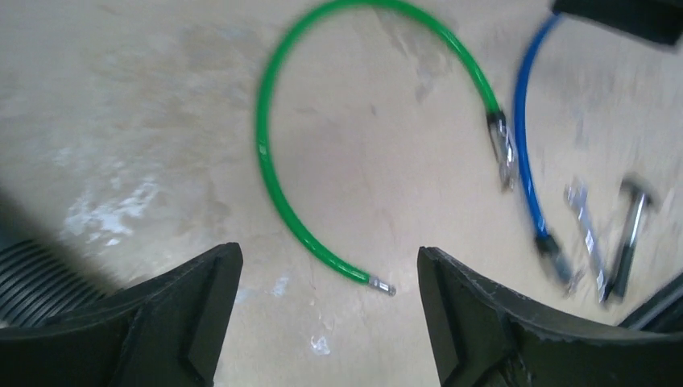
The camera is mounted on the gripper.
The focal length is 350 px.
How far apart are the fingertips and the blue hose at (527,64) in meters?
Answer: 0.401
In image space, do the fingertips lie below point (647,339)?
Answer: no
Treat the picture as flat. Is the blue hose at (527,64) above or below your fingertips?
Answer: above
